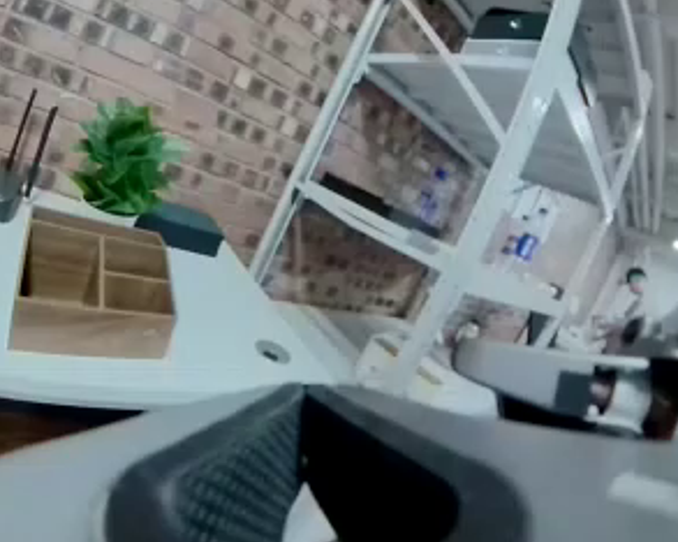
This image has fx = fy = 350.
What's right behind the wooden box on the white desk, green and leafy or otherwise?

a green leafy plant

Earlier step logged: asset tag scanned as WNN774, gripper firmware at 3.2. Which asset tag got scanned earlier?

The scanned asset tag was WNN774.

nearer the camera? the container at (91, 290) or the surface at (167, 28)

the container at (91, 290)

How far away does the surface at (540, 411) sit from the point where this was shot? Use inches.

roughly 7.1 in

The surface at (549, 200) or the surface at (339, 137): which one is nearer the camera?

the surface at (339, 137)

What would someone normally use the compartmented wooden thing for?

organizing small desk items

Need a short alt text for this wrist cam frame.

Gripper view of a white desk by a brick wall

